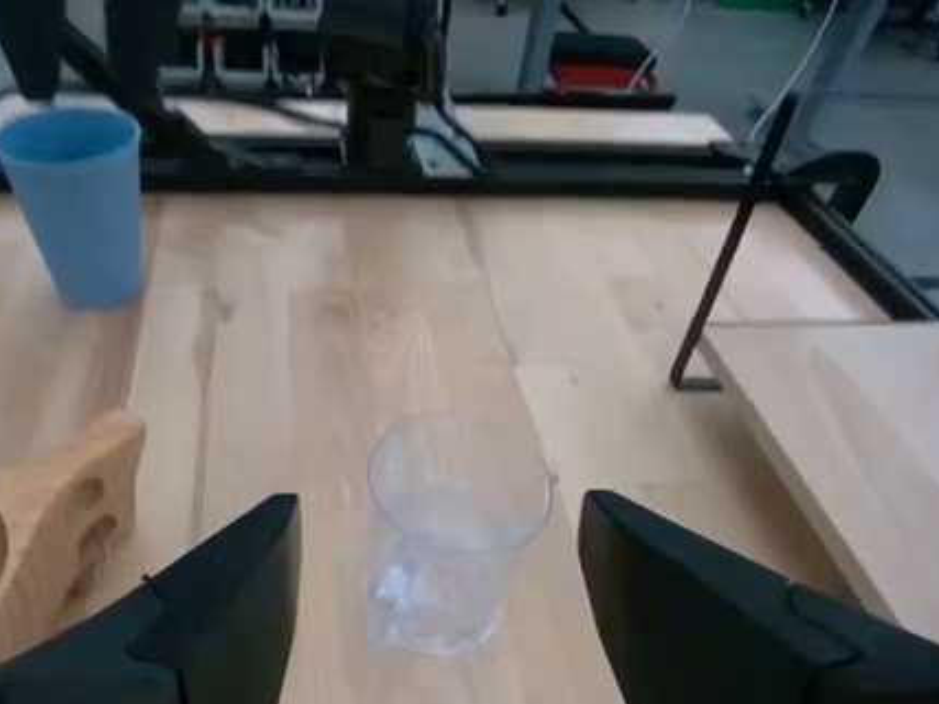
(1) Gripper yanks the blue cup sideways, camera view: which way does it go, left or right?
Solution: Right
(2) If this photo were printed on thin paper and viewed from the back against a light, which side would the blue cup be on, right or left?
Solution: Right
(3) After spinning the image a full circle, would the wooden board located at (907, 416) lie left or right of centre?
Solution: Right
